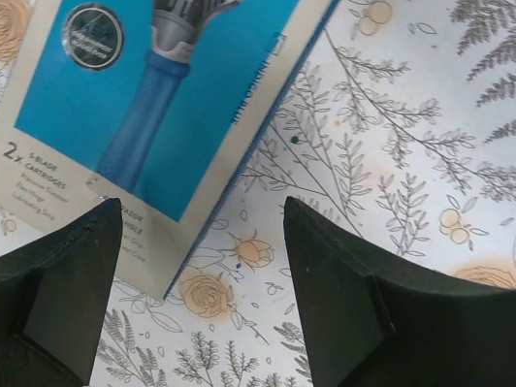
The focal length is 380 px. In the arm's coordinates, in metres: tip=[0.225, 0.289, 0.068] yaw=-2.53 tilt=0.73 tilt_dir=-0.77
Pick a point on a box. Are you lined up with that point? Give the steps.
Box: at (172, 32)
Spot straight below the gripper: (209, 196)
Offset right in the picture ~ -0.016 m
Offset up in the picture ~ 0.070 m
Picture right, in the arm's axes = (cos(yaw), sin(yaw)) = (cos(-2.53), sin(-2.53)) = (-0.819, -0.574)
Picture up, in the arm's axes = (-sin(yaw), cos(yaw)) = (0.574, -0.819)
Move = offset right * picture right + offset up * picture up = -0.016 * (-0.819, -0.574) + 0.070 * (0.574, -0.819) = (0.053, -0.048) m
New position = tip + move = (0.225, 0.289) + (0.053, -0.048) = (0.278, 0.241) m
Length of the move = sqrt(0.053**2 + (-0.048)**2) = 0.072 m
Lined up (within 0.02 m)? 0.072 >= 0.02, so no
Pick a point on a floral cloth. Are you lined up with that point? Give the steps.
Floral cloth: at (392, 132)
Spot straight below the gripper: (209, 196)
Offset right in the picture ~ 0.084 m
Offset up in the picture ~ 0.027 m
Picture right, in the arm's axes = (cos(yaw), sin(yaw)) = (cos(-2.53), sin(-2.53)) = (-0.819, -0.574)
Picture up, in the arm's axes = (-sin(yaw), cos(yaw)) = (0.574, -0.819)
Move = offset right * picture right + offset up * picture up = 0.084 * (-0.819, -0.574) + 0.027 * (0.574, -0.819) = (-0.053, -0.070) m
New position = tip + move = (0.225, 0.289) + (-0.053, -0.070) = (0.172, 0.219) m
Length of the move = sqrt((-0.053)**2 + (-0.070)**2) = 0.088 m
Lined up (within 0.02 m)? 0.088 >= 0.02, so no
